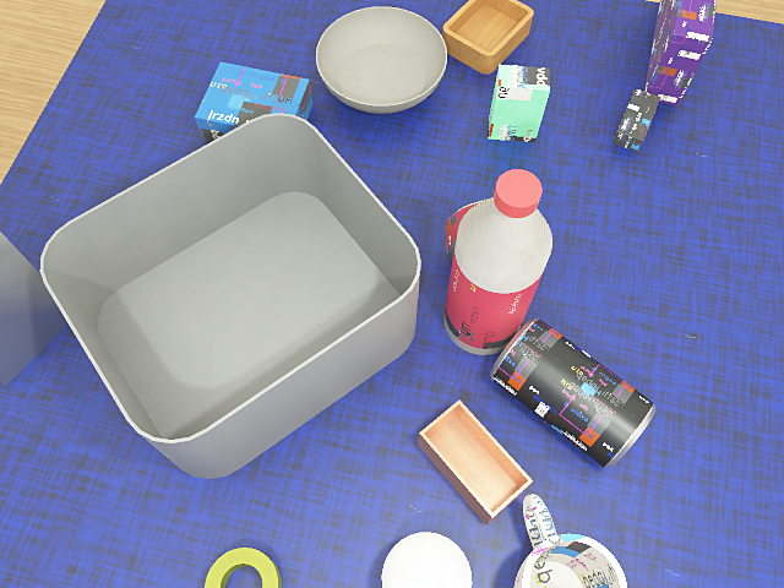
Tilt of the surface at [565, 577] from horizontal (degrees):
1
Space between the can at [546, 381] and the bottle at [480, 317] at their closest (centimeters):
0.6
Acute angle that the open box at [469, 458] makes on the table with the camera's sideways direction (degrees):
50
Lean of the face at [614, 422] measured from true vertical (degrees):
70
